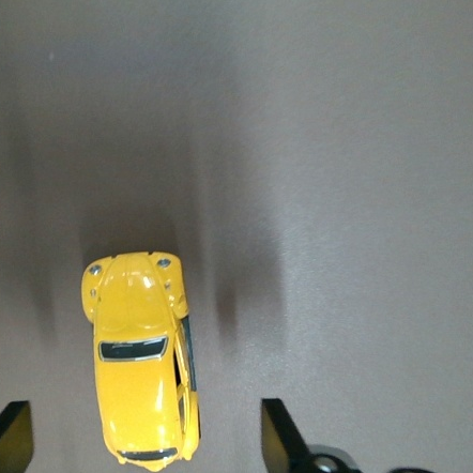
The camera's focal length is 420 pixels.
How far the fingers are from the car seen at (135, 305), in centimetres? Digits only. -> 4.1
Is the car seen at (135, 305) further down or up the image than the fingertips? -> up
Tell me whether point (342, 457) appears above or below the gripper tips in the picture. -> below
